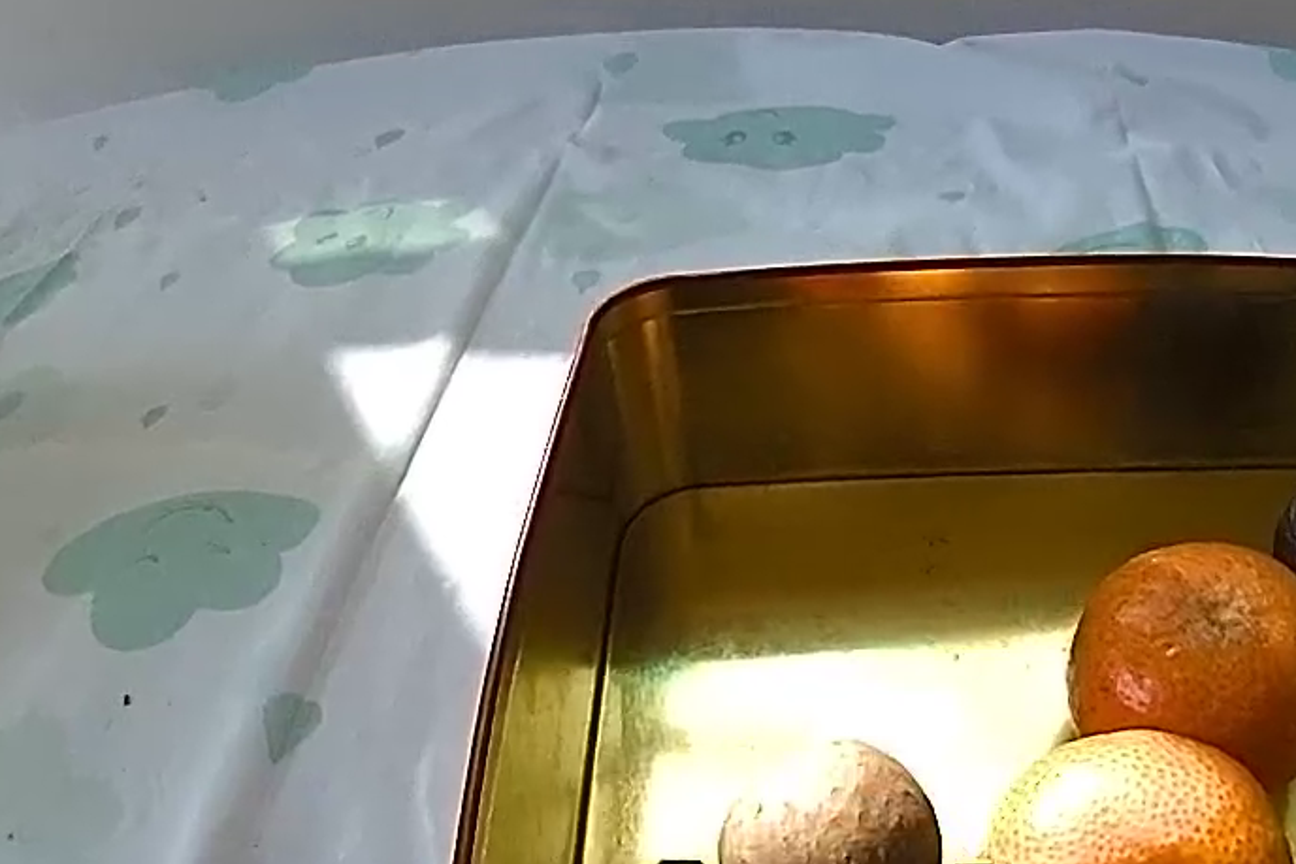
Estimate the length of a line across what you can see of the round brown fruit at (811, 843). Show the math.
Real size ≈ 2.3 cm
Edges: (717, 849), (939, 837)
Size in pixels = √((939 − 717)² + (849 − 837)²) = 222 px
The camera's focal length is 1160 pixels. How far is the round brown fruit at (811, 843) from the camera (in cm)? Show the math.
Depth = focal length × real size ÷ size in pixels = 1160 × 2.3 ÷ 222 = 12.0 cm
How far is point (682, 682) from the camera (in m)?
0.194
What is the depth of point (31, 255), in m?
0.329
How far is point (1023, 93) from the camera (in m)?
0.343
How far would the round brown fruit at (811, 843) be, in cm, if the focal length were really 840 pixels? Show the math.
Depth = focal length × real size ÷ size in pixels = 840 × 2.3 ÷ 222 = 8.7 cm
